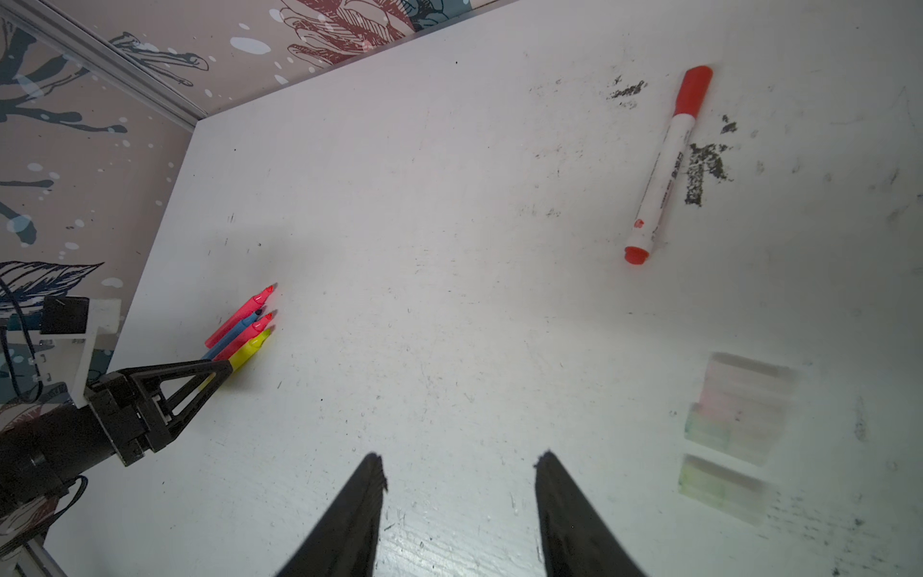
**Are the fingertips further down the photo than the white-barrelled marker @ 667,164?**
Yes.

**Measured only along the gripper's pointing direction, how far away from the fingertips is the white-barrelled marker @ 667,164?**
Measured along the approach axis, the fingertips are short of the white-barrelled marker @ 667,164 by 0.178 m.

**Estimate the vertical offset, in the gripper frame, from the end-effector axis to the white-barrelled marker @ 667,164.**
The up/down move of the end effector in its own frame that lines it up with the white-barrelled marker @ 667,164 is 0.055 m up.

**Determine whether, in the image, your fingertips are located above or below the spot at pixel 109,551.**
The fingertips appear above the spot at pixel 109,551 in the image.

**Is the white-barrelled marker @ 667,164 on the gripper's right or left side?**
The side of the gripper that the white-barrelled marker @ 667,164 is on is the right.

